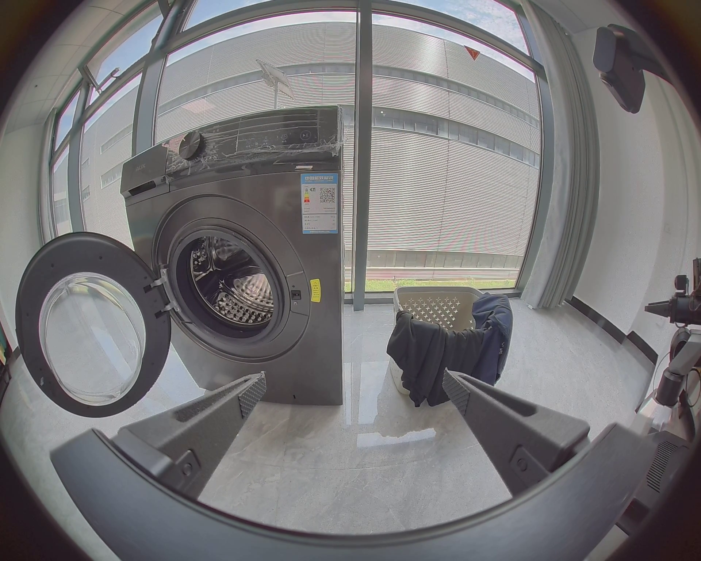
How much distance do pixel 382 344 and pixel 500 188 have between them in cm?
134.0

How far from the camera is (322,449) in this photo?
1.516 ft

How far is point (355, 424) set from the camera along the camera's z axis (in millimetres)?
544

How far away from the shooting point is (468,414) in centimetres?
6.8

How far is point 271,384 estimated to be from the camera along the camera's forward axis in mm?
541

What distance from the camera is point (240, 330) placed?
50.9cm

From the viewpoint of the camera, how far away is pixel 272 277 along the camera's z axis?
1.284ft

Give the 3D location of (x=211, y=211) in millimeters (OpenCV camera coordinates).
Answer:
(-286, -142, 327)

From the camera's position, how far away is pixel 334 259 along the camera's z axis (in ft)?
1.22

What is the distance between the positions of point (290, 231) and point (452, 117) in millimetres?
1272

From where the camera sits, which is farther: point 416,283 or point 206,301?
point 416,283

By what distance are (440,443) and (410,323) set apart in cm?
43.4

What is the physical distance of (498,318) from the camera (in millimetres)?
492

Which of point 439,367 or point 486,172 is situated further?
point 486,172

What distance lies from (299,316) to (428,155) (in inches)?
45.14

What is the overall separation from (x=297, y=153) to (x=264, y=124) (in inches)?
3.46

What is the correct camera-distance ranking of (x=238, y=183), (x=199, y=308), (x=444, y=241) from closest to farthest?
(x=238, y=183), (x=199, y=308), (x=444, y=241)

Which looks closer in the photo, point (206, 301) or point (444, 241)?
point (206, 301)

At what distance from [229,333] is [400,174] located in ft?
3.73

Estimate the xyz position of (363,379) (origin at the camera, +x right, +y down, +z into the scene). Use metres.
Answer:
(0.057, 0.410, 0.725)

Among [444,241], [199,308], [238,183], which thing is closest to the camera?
[238,183]

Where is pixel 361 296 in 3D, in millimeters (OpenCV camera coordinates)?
(74, 103, 1154)

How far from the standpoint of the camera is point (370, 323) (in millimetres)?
1081
